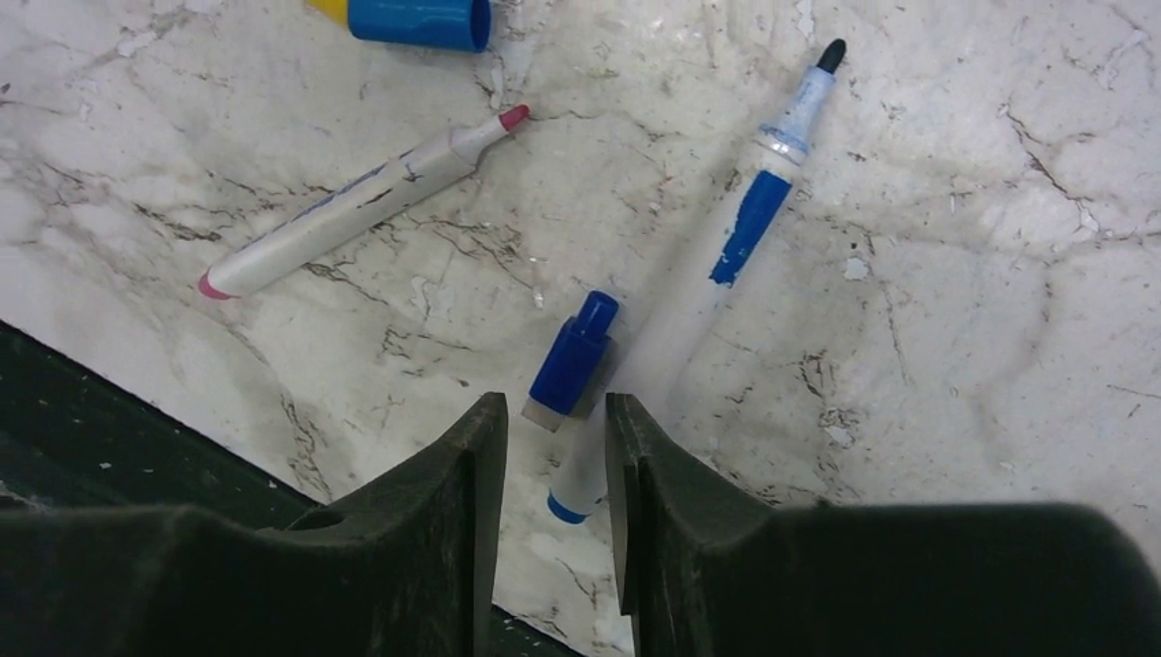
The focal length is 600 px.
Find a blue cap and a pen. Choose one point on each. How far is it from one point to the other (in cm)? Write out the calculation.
Blue cap: pixel (582, 341), depth: about 15.6 cm
Pen: pixel (437, 163), depth: about 15.0 cm
Gap across the image: about 5.8 cm
Depth gap = 15.6 - 15.0 = 0.6 cm
Straight-line distance = sqrt(gap across the image^2 + depth gap^2) = sqrt(5.8^2 + 0.6^2) = 5.8 cm
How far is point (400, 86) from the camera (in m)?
0.157
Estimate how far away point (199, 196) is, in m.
0.178
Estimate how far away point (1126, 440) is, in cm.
14.6
